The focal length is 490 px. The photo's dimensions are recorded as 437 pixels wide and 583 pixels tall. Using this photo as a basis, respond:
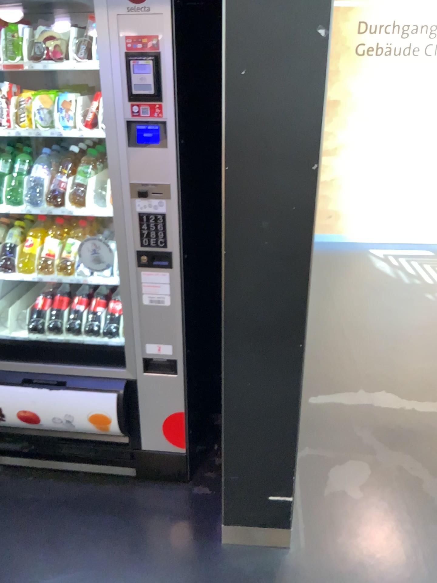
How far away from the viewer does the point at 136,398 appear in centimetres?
186

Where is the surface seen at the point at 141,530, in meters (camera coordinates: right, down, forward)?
(-0.28, 0.91, 1.81)

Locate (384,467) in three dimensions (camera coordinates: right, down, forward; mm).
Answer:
(721, 783, 2107)

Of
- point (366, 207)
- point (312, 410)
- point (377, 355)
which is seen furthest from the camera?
point (366, 207)

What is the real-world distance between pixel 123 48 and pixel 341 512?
1.80 meters

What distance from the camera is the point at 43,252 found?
6.38ft

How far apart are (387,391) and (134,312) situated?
5.10 ft

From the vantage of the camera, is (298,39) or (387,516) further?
(387,516)

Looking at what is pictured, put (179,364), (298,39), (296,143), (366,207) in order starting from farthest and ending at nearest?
1. (366,207)
2. (179,364)
3. (296,143)
4. (298,39)

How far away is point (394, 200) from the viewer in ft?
15.5

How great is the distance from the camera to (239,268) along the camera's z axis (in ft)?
4.41

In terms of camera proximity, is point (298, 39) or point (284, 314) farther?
point (284, 314)

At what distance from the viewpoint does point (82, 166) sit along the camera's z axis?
1.83 meters

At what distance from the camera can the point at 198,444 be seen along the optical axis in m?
2.15

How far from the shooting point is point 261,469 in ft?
5.35

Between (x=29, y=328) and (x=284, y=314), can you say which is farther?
(x=29, y=328)

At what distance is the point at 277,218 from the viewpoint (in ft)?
4.20

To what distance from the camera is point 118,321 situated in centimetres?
196

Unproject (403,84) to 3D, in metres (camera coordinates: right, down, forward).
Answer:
(1.63, -1.76, 4.29)

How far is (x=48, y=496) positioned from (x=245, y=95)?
1.70 meters

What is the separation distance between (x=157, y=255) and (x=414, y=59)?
366cm

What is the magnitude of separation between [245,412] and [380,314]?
2.16 metres

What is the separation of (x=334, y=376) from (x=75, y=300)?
59.3 inches
